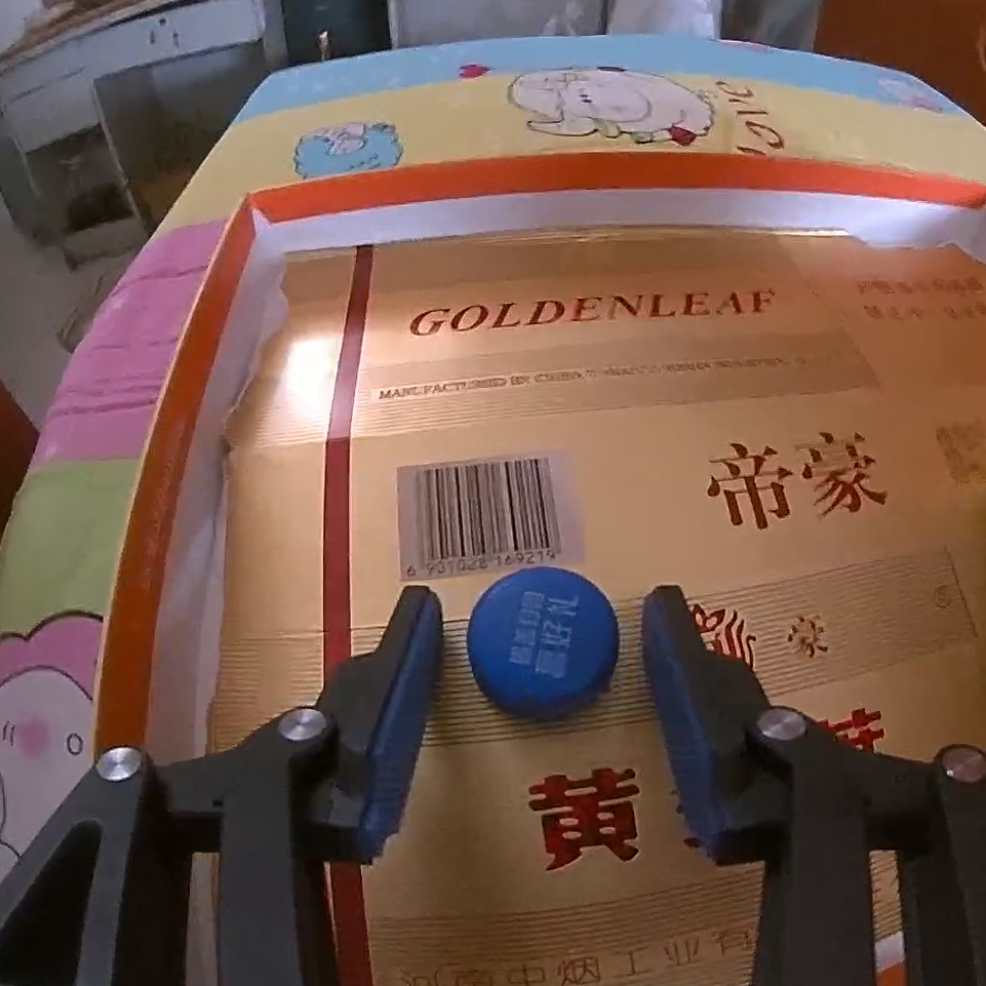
Which side edge, right or left, would the shallow orange-rimmed box at x=168, y=557 leave the frame through if it took the shortest horizontal path out?
(A) right (B) left
=> B
Would someone who claims the shallow orange-rimmed box at x=168, y=557 lies right of the image centre be mistaken?
(A) no (B) yes
=> B
